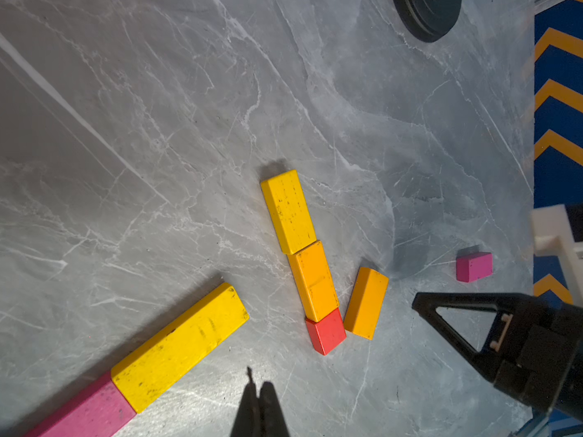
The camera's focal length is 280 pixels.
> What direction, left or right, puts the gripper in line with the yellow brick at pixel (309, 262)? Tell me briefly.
I'm going with right.
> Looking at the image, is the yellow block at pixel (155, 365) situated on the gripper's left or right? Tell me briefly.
Going by the photo, left.
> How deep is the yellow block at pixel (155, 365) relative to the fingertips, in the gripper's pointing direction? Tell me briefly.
Around 2.5 in to go.
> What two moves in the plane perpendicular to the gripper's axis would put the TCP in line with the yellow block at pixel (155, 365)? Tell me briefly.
Go 2.7 in to the left and 2.3 in down.
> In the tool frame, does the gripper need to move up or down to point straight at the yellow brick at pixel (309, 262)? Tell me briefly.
You'd move down.
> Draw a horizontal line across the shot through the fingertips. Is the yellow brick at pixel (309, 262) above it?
Yes.
